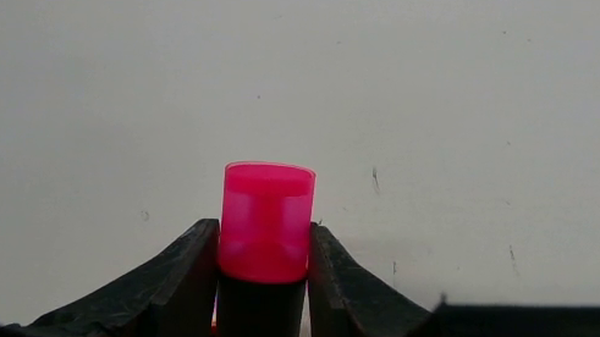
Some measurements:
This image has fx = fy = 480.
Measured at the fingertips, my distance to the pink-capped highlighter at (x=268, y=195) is 0.022 m.
